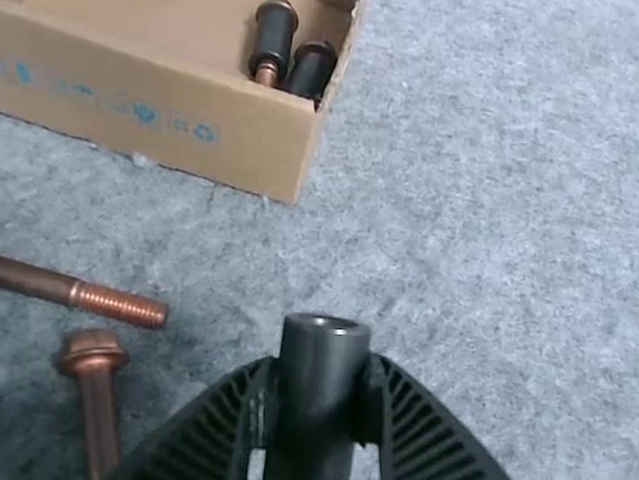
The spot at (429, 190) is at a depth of 254 mm.
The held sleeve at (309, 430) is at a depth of 120 mm.
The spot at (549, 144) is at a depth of 288 mm.
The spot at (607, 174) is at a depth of 283 mm.
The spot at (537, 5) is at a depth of 366 mm.
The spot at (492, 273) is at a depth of 233 mm.
